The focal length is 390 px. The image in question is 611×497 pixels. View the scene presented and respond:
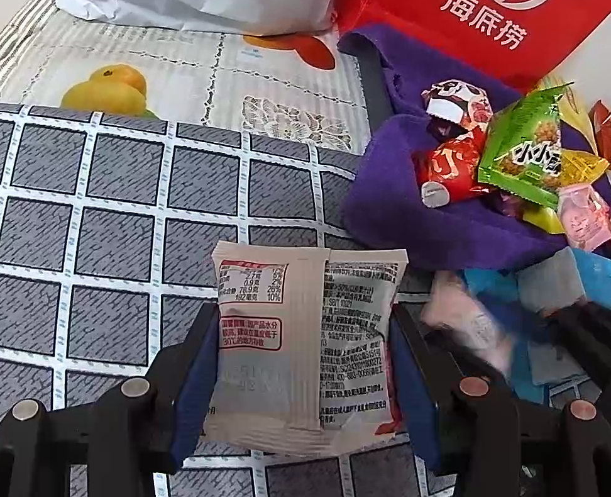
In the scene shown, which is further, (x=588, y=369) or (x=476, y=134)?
(x=476, y=134)

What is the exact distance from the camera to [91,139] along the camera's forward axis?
170 millimetres

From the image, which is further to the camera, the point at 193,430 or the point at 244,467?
the point at 244,467

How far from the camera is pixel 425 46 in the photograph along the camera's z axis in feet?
1.020

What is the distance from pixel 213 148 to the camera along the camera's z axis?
7.86 inches

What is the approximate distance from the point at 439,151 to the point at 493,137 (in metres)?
0.036

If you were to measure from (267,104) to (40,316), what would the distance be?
192 mm

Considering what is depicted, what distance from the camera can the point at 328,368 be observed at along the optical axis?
110 millimetres

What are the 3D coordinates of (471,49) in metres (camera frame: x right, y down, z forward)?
(0.164, -0.191, 0.316)

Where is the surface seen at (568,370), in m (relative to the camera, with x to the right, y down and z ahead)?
(0.167, 0.082, 0.197)

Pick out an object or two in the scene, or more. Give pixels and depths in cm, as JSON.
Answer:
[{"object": "pale snack packet", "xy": [307, 344], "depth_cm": 11.1}, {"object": "grey checked bed cover", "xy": [59, 256], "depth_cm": 15.2}]

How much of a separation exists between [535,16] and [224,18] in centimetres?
28.7

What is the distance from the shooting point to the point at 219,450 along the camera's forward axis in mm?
146

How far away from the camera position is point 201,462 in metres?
0.141

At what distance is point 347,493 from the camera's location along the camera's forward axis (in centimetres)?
15.5

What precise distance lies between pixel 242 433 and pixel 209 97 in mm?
204

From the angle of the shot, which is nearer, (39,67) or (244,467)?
(244,467)

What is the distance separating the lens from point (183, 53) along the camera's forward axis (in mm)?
246
